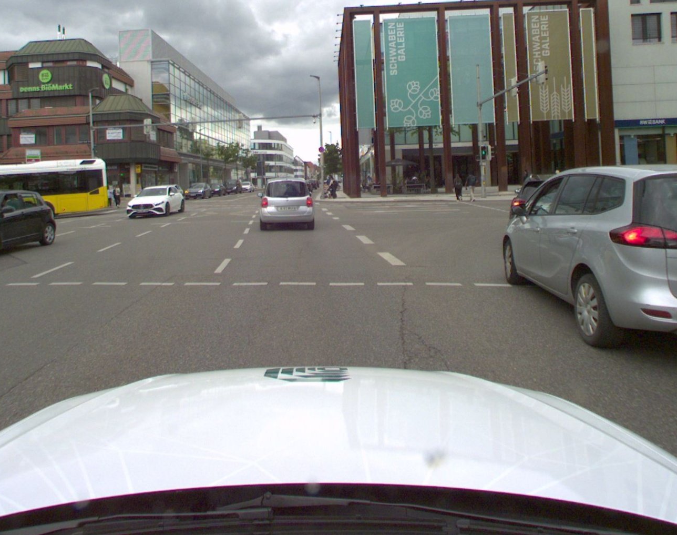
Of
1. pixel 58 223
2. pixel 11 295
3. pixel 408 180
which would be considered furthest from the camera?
pixel 408 180

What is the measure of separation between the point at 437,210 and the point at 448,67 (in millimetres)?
19010

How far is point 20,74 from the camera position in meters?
45.3

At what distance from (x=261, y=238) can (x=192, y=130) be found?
24.3 meters

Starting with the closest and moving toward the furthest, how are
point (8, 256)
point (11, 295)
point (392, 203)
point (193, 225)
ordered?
1. point (11, 295)
2. point (8, 256)
3. point (193, 225)
4. point (392, 203)

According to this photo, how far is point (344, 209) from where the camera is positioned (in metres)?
24.0

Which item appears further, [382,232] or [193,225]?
[193,225]

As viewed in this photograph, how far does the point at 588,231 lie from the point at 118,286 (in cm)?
589

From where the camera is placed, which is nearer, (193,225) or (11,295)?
(11,295)

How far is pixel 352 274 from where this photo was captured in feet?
26.9

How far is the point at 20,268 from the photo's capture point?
9048 mm

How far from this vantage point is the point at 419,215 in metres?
20.0

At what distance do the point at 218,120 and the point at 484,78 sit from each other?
18339 millimetres

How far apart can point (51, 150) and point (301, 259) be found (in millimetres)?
40871

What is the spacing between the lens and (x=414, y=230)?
579 inches

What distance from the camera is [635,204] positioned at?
4.43 meters

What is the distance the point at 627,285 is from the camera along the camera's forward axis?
14.4 ft

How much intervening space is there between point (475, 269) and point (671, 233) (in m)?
4.34

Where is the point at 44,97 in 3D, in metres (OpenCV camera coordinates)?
(-28.67, -16.08, 45.56)

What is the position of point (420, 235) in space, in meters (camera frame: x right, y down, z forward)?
(2.10, -0.87, 13.51)

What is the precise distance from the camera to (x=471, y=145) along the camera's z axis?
166ft

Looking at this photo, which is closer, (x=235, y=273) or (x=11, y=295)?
(x=11, y=295)

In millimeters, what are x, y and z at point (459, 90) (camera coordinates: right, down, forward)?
(8122, -11709, 33458)
